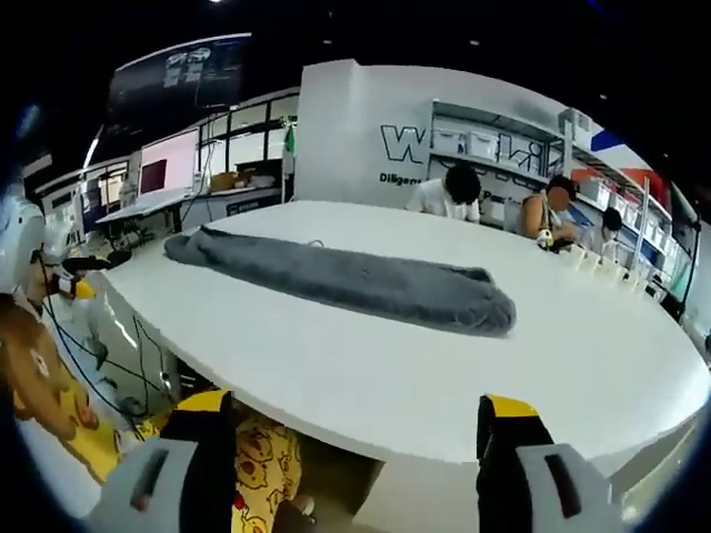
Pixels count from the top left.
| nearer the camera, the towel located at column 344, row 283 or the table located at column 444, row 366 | the table |
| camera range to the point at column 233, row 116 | 328 cm |
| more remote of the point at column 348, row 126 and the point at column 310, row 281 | the point at column 348, row 126 |
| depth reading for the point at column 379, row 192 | 275 cm |
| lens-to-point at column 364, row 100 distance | 233 cm |
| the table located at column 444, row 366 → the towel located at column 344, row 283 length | 18 cm |
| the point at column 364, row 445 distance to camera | 14 cm |
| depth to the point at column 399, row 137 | 242 cm |
